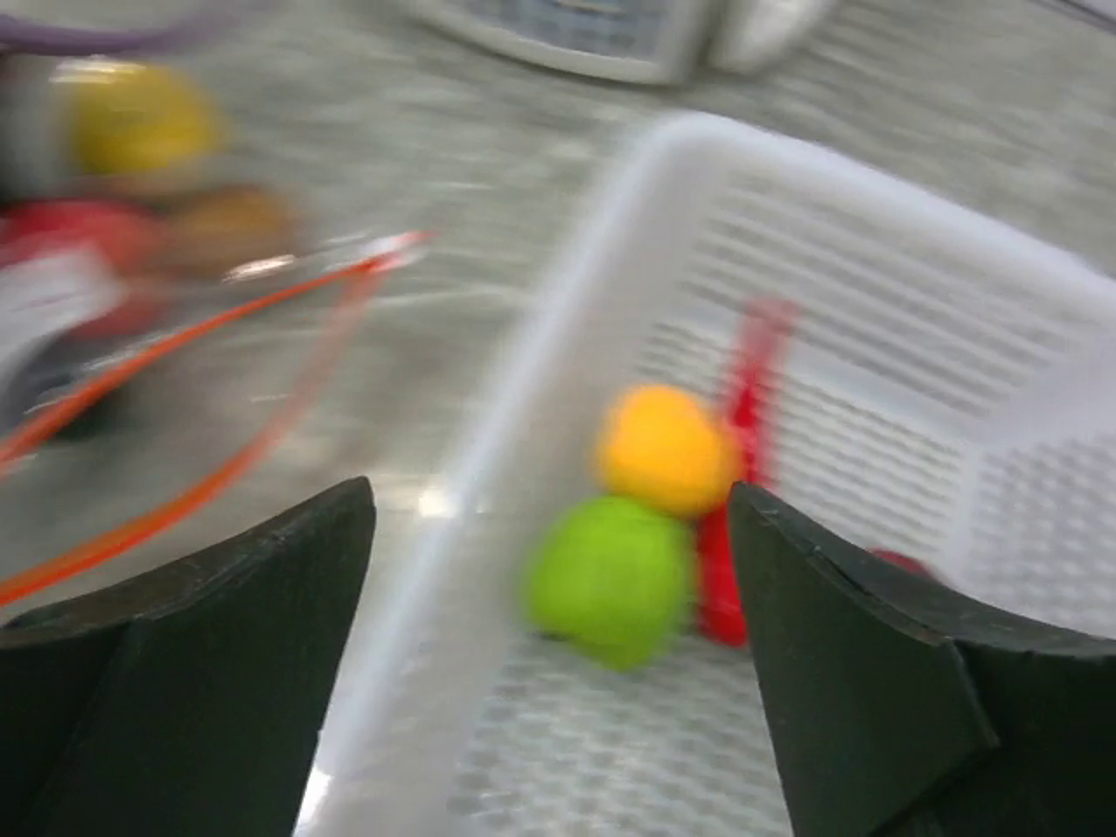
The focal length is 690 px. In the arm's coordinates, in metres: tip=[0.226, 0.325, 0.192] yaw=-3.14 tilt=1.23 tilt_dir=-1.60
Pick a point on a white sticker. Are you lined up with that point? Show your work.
White sticker: at (56, 292)
Going straight down, the gripper lands at: (532, 575)
Error right in the image ≈ -0.190 m
Error up in the image ≈ 0.100 m
Image right, in the arm's axes = (cos(yaw), sin(yaw)) = (cos(-3.14), sin(-3.14)) = (-1.000, -0.002)
Image up, in the arm's axes = (-sin(yaw), cos(yaw)) = (0.002, -1.000)
Move = error right × image right + error up × image up = -0.190 × (-1.000, -0.002) + 0.100 × (0.002, -1.000) = (0.190, -0.100) m
New position = tip + move = (0.226, 0.325) + (0.190, -0.100) = (0.416, 0.225) m
Length of the move = √(0.190² + (-0.100)²) = 0.215 m
Lined up (within 0.02 m)? 0.215 ≥ 0.02, so no
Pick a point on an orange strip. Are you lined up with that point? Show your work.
Orange strip: at (361, 278)
Going straight down, the gripper lands at: (532, 575)
Error right in the image ≈ -0.096 m
Error up in the image ≈ 0.162 m
Image right, in the arm's axes = (cos(yaw), sin(yaw)) = (cos(-3.14), sin(-3.14)) = (-1.000, -0.002)
Image up, in the arm's axes = (-sin(yaw), cos(yaw)) = (0.002, -1.000)
Move = error right × image right + error up × image up = -0.096 × (-1.000, -0.002) + 0.162 × (0.002, -1.000) = (0.096, -0.162) m
New position = tip + move = (0.226, 0.325) + (0.096, -0.162) = (0.322, 0.163) m
Length of the move = √(0.096² + (-0.162)²) = 0.188 m
Lined up (within 0.02 m)? 0.188 ≥ 0.02, so no
